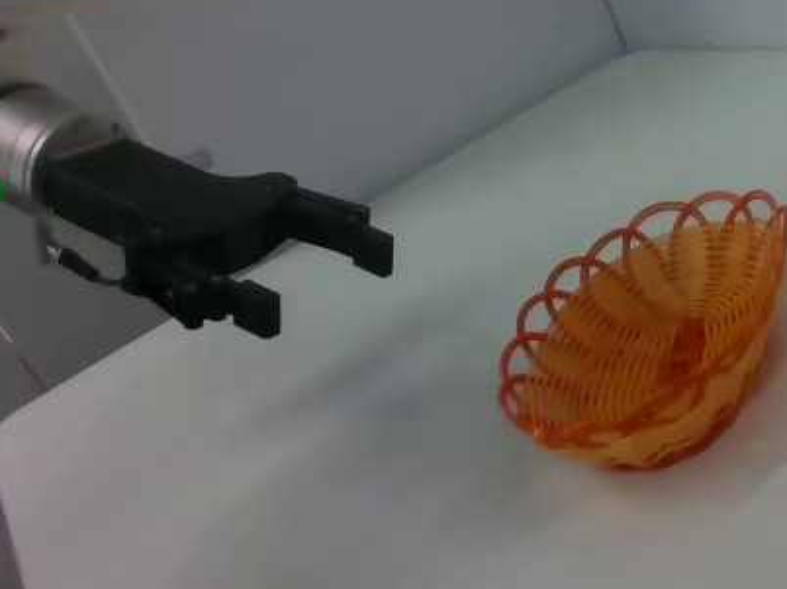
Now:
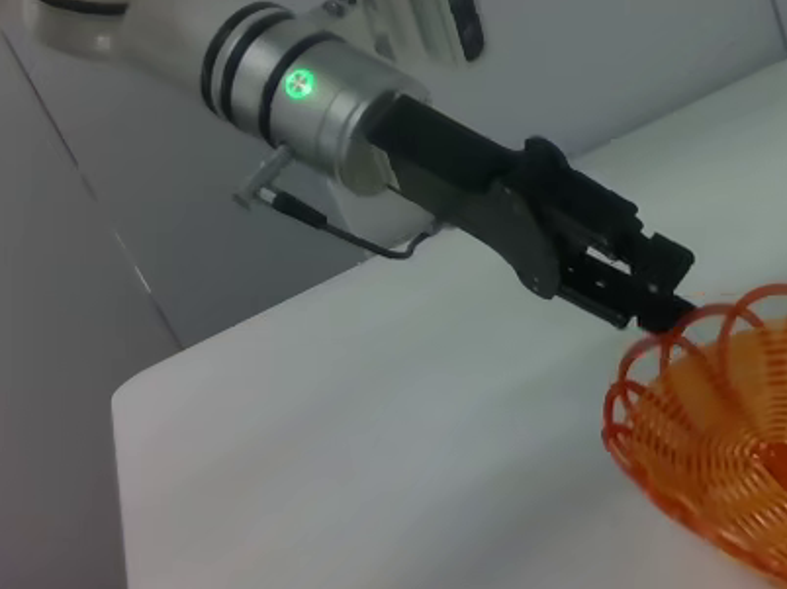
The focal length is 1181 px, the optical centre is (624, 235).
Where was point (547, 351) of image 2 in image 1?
[420, 342]
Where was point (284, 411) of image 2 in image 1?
[166, 432]
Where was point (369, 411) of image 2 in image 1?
[251, 420]
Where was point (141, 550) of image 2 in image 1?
[38, 576]
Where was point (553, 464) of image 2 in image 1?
[435, 439]
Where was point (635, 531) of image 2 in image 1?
[516, 483]
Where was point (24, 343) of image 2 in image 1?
out of view
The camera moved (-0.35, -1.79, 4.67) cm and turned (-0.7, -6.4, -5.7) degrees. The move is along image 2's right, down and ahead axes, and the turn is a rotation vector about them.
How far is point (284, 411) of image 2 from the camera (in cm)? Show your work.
Same point in image 1: (166, 432)
Lens distortion: small
Without the rotation = (166, 432) rotated by (0.7, 6.4, 5.7) degrees = (297, 372)
Shift in y = 372 − 411 = -39 px
Pixels from centre = 372 − 235 = 137 px
Depth = (focal length × move down − pixels from centre × move ahead) / shift = (1181 × (-1.79) − 137 × 4.67) / (-39) = (-2113.99 − 639.79) / (-39) = -2753.78 / (-39) = 70.6 cm
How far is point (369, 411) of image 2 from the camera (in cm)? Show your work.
Same point in image 1: (251, 420)
Lens distortion: small
Without the rotation = (251, 420) rotated by (0.7, 6.4, 5.7) degrees = (377, 370)
Shift in y = 370 − 411 = -41 px
Pixels from centre = 370 − 235 = 135 px
Depth = (focal length × move down − pixels from centre × move ahead) / shift = (1181 × (-1.79) − 135 × 4.67) / (-41) = (-2113.99 − 630.45) / (-41) = -2744.44 / (-41) = 66.9 cm
